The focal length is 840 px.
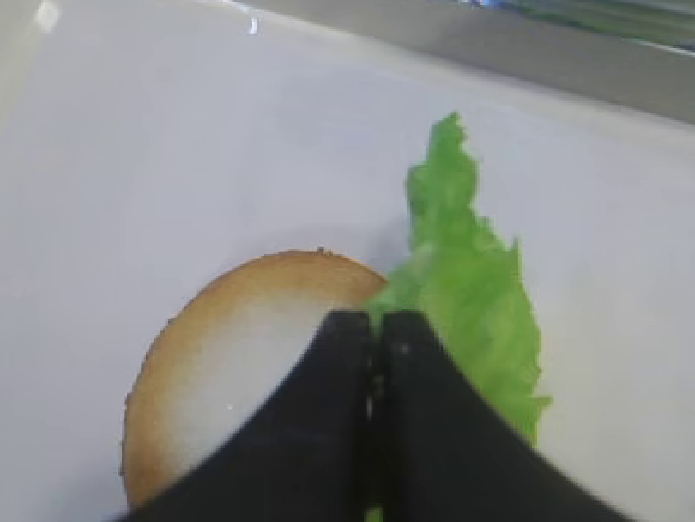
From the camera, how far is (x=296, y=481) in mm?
74

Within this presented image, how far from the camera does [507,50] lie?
0.768 ft

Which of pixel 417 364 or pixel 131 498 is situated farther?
pixel 131 498

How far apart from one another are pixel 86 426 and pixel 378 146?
0.12 metres

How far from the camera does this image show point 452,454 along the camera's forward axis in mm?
79

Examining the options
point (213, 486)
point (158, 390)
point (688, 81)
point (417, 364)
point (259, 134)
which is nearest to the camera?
point (213, 486)

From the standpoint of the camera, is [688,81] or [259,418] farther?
[688,81]

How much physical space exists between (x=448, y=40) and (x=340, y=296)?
85 mm

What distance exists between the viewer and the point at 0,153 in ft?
1.02

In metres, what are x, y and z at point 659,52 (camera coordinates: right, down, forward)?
(0.078, -0.052, 0.206)

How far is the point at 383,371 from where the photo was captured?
10.6 cm

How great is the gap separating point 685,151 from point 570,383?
0.07 meters

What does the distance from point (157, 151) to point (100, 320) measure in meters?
0.06

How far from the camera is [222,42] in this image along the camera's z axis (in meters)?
0.29

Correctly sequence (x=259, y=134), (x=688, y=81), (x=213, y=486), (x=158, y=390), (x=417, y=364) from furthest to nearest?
(x=259, y=134)
(x=158, y=390)
(x=688, y=81)
(x=417, y=364)
(x=213, y=486)

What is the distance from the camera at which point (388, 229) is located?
0.803ft

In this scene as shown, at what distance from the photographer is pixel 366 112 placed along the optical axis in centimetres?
25.8

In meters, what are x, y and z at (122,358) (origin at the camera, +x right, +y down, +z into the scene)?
(-0.070, 0.030, 0.267)

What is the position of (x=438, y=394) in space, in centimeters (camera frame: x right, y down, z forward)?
(1.0, 1.4, 9.2)

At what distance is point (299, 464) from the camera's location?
77 mm

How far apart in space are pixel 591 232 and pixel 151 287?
137 millimetres

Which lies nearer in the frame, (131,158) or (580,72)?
(580,72)
